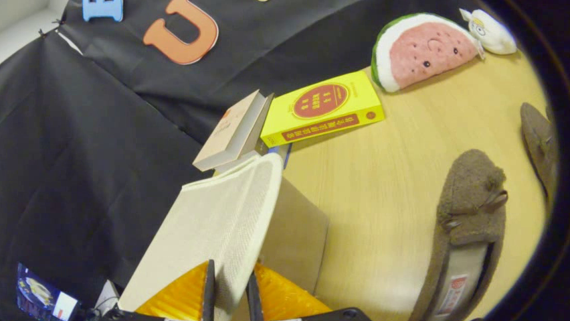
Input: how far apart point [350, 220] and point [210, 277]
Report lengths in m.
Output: Roughly 0.240 metres
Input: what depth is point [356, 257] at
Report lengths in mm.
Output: Roughly 250 millimetres
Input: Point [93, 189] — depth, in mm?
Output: Roughly 677 millimetres
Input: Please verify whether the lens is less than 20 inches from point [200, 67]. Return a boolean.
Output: False
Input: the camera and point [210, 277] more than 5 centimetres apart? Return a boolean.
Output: True
